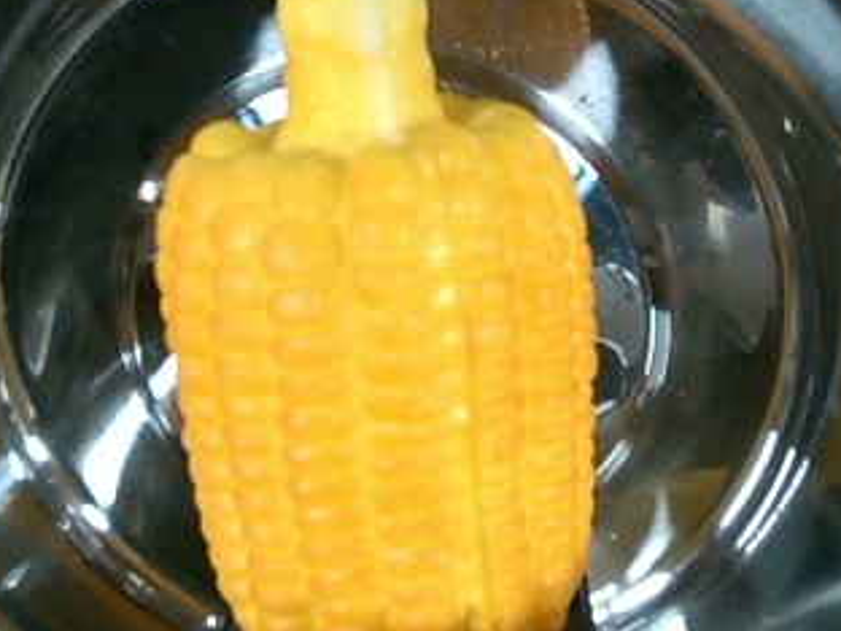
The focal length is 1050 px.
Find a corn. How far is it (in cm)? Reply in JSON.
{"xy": [384, 386], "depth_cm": 11.3}
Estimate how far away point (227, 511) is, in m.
0.121
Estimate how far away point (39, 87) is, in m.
0.214
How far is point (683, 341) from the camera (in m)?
0.262
